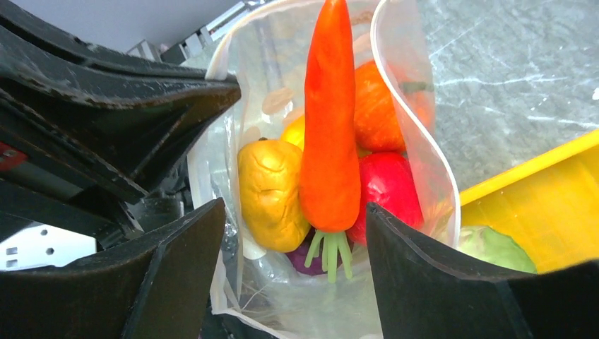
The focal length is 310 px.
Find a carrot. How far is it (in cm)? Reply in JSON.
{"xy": [329, 172], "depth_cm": 18.5}
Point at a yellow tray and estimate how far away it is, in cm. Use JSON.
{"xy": [535, 203], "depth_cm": 32.2}
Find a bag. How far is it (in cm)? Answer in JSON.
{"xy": [267, 70], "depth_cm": 21.5}
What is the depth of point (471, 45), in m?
0.36
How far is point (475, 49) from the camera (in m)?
0.35
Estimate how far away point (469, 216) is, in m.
0.34
